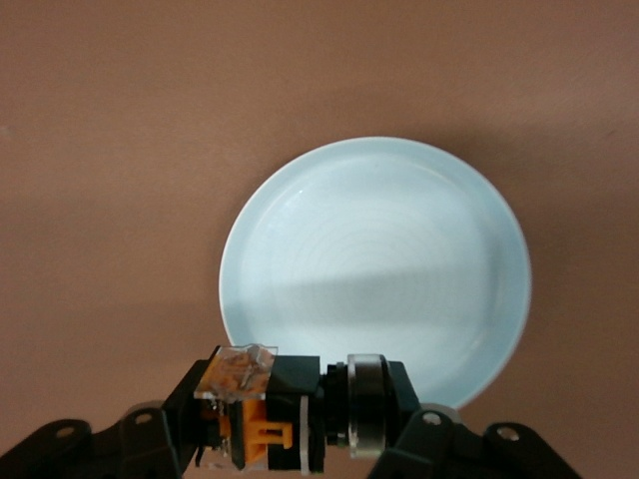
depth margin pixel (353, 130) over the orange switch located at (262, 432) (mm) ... 108
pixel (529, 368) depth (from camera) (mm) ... 258
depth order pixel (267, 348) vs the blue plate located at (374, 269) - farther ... blue plate located at (374, 269)
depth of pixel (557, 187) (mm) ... 234
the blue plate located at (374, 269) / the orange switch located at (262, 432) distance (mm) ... 137
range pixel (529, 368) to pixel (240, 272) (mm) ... 202
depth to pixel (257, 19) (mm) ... 221
